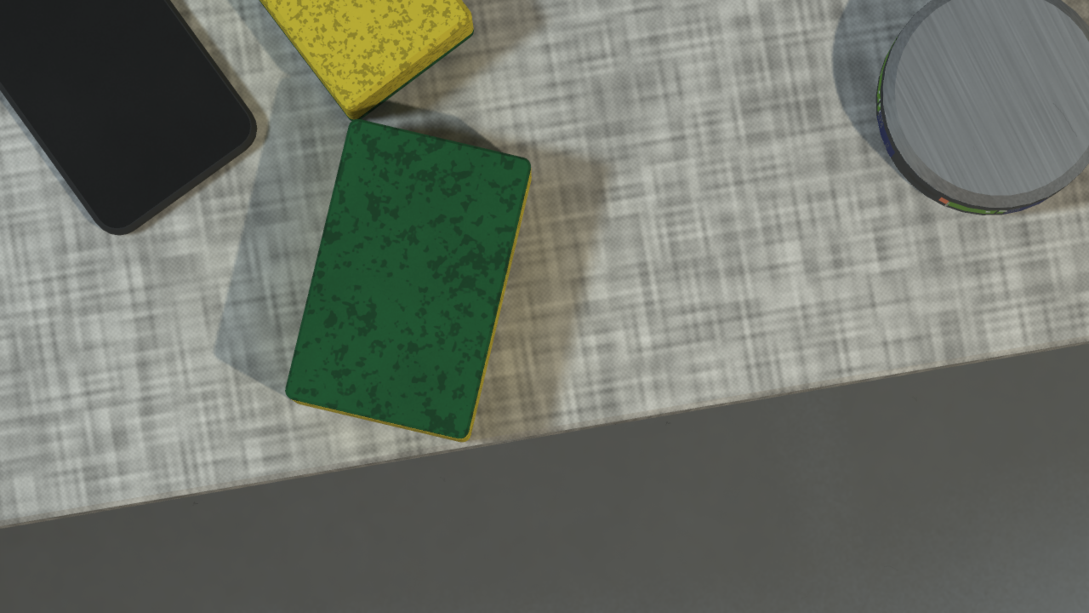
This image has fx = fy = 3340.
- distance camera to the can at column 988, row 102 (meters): 1.24
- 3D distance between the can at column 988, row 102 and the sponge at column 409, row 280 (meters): 0.22
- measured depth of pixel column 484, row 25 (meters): 1.27
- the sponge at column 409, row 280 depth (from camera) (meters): 1.23
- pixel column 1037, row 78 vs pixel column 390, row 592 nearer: pixel column 1037, row 78
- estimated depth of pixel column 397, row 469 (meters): 2.18
